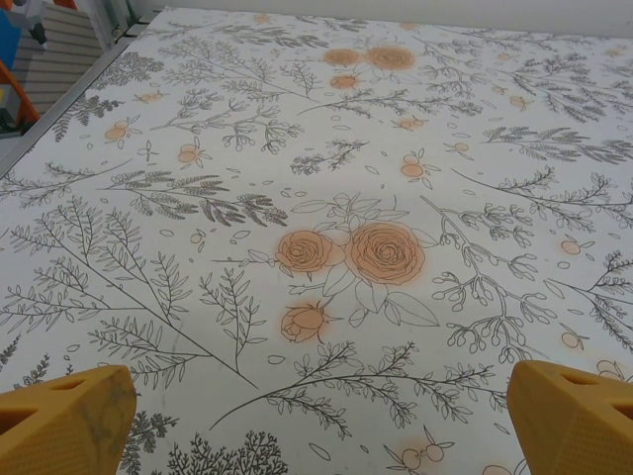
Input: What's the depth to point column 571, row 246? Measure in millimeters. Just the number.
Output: 202
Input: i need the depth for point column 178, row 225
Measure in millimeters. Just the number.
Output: 210
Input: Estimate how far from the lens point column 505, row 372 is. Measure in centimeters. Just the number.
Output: 16.1
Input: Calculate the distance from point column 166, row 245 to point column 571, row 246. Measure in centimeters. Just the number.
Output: 21.1
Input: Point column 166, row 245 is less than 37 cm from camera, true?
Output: yes
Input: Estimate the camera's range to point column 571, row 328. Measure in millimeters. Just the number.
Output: 174
